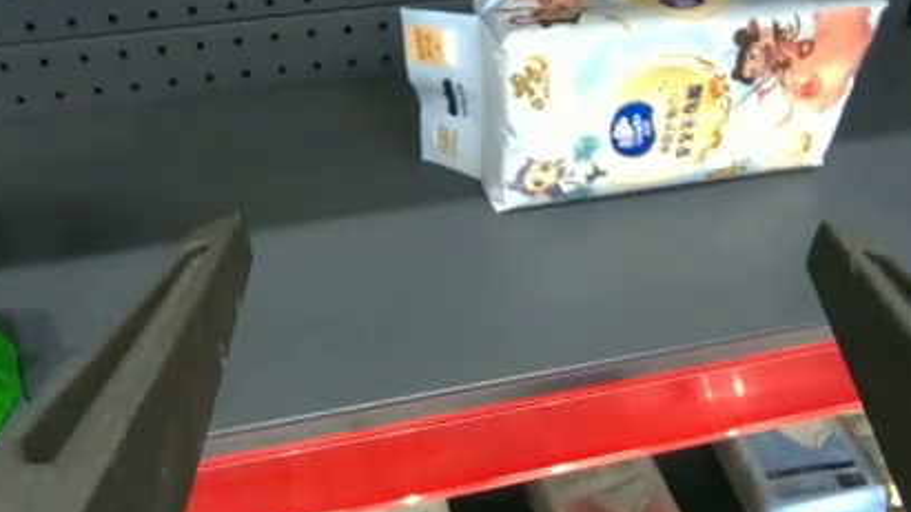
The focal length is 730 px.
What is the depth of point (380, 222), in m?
0.411
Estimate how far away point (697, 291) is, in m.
0.362
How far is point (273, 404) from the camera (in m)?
0.321
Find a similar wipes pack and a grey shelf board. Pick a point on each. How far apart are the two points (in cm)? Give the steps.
Similar wipes pack: at (661, 78), depth ~ 36.3 cm
Grey shelf board: at (433, 306), depth ~ 36.1 cm
Difference across the image ~ 16.0 cm
Depth difference = 36.3 - 36.1 = 0.2 cm
Distance = sqrt(difference across the image**2 + depth difference**2) = sqrt(16.0**2 + 0.2**2) = 16.0 cm
